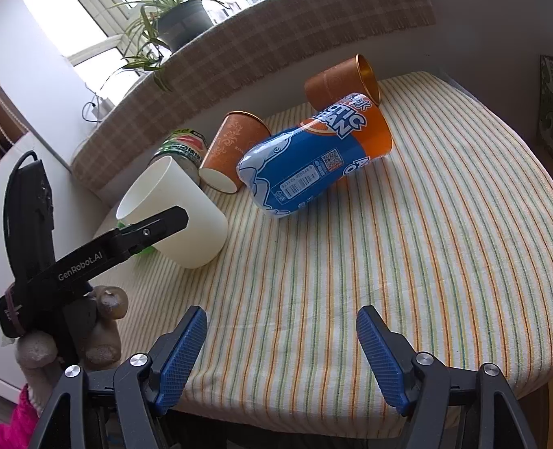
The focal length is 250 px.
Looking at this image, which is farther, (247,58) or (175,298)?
(247,58)

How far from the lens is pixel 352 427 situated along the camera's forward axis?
10.6 centimetres

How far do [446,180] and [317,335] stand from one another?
155 mm

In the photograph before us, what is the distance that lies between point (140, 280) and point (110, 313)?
14.3 cm

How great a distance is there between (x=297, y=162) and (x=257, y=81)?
0.996 ft

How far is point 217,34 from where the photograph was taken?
32.6 cm

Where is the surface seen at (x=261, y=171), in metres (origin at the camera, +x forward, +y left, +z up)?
(0.186, 0.011, 0.040)

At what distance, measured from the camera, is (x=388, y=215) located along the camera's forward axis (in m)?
0.17

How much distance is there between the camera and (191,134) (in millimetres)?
356

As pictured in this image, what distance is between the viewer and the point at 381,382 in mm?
73

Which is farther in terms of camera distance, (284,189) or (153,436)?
(284,189)

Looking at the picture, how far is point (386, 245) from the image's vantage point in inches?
6.32

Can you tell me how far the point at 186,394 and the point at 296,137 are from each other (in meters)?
0.22

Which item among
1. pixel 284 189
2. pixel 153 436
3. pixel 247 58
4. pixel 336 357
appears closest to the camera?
pixel 153 436

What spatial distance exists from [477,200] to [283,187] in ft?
0.49

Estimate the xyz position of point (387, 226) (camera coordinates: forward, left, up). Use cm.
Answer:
(17.0, -8.1, 0.0)

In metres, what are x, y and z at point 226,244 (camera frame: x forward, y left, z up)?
(0.243, 0.049, -0.019)

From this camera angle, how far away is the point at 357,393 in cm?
11.0

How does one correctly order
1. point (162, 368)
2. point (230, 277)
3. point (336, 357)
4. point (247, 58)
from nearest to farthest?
point (162, 368), point (336, 357), point (230, 277), point (247, 58)

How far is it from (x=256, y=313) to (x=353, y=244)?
0.09m

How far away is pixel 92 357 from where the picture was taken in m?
0.13

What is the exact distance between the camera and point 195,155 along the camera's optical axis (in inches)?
12.58

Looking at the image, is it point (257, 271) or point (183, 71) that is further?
point (183, 71)
